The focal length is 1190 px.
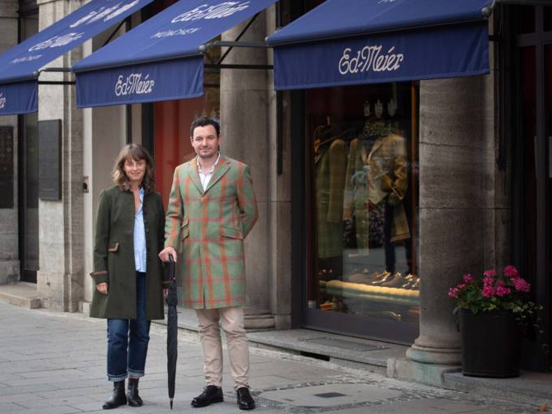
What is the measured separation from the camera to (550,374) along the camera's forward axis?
28.1 ft

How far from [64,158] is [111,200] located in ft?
20.6

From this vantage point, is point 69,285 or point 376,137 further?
point 69,285

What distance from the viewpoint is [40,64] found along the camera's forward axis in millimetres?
12422

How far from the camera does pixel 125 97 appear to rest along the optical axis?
10.5 m

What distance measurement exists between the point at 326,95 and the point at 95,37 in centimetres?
380

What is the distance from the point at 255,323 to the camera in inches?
433

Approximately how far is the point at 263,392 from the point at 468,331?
1.51m

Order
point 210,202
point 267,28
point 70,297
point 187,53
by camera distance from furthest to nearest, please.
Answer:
point 70,297
point 267,28
point 187,53
point 210,202

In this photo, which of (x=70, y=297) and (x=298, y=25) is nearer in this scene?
(x=298, y=25)

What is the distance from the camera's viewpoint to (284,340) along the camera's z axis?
10.5 metres

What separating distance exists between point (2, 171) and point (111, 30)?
3.40 m

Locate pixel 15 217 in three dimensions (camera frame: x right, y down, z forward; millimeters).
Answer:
(-3615, 152, 16511)

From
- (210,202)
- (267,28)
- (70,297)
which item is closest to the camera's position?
(210,202)

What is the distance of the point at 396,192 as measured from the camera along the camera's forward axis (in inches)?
412

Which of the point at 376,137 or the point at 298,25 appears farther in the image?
the point at 376,137

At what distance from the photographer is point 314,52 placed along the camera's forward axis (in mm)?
8343

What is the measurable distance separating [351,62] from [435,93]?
0.96 meters

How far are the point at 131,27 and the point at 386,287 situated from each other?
205 inches

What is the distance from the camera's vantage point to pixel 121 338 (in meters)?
7.87

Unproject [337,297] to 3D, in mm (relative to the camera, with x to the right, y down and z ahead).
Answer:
(574, 850, 11100)

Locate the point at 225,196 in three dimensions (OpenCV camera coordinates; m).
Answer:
(-0.34, -0.07, 7.82)

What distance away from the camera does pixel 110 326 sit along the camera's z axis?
25.9 feet
